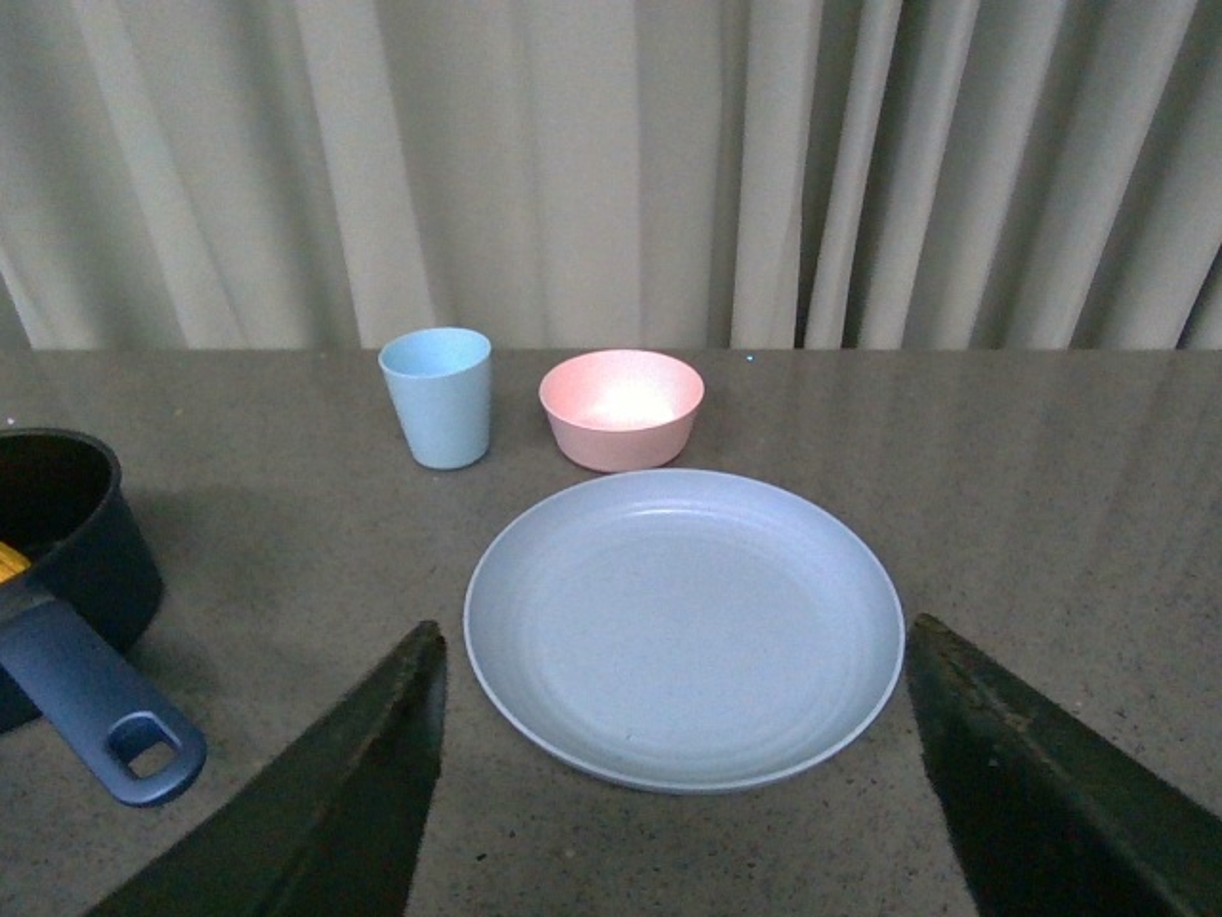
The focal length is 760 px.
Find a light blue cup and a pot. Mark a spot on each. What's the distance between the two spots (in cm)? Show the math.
Light blue cup: at (430, 392), depth ≈ 50.5 cm
Pot: at (52, 660), depth ≈ 28.9 cm
Gap across the image ≈ 15.5 cm
Depth gap = 50.5 - 28.9 = 21.6 cm
Total distance = √(gap across the image² + depth gap²) = √(15.5² + 21.6²) = 26.6 cm
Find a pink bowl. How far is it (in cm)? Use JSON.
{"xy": [621, 405], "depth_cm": 60.7}
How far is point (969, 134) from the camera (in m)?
0.619
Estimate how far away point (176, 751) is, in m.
0.258
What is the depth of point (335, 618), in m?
0.433
